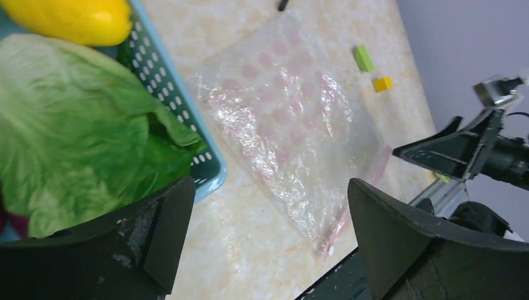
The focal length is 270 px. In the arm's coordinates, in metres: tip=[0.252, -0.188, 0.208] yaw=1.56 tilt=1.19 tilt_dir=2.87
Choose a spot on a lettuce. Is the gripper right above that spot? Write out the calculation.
Lettuce: pixel (98, 146)
Going straight down, the gripper lands at: (174, 200)
Offset right in the picture ≈ -0.082 m
Offset up in the picture ≈ 0.026 m
Picture right, in the arm's axes = (cos(yaw), sin(yaw)) = (cos(1.56), sin(1.56)) = (0.011, 1.000)
Picture up, in the arm's axes = (-sin(yaw), cos(yaw)) = (-1.000, 0.011)
Move = offset right × picture right + offset up × picture up = -0.082 × (0.011, 1.000) + 0.026 × (-1.000, 0.011) = (-0.027, -0.082) m
Target = tip + move = (0.252, -0.188) + (-0.027, -0.082) = (0.225, -0.270) m
Length of the move = √((-0.027)² + (-0.082)²) = 0.086 m
Lined up (within 0.02 m)? 0.086 ≥ 0.02, so no
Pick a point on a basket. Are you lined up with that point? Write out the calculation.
Basket: pixel (155, 70)
Going straight down, the gripper lands at: (174, 200)
Offset right in the picture ≈ -0.047 m
Offset up in the picture ≈ 0.117 m
Picture right, in the arm's axes = (cos(yaw), sin(yaw)) = (cos(1.56), sin(1.56)) = (0.011, 1.000)
Picture up, in the arm's axes = (-sin(yaw), cos(yaw)) = (-1.000, 0.011)
Move = offset right × picture right + offset up × picture up = -0.047 × (0.011, 1.000) + 0.117 × (-1.000, 0.011) = (-0.118, -0.046) m
Target = tip + move = (0.252, -0.188) + (-0.118, -0.046) = (0.134, -0.234) m
Length of the move = √((-0.118)² + (-0.046)²) = 0.127 m
Lined up (within 0.02 m)? 0.127 ≥ 0.02, so no
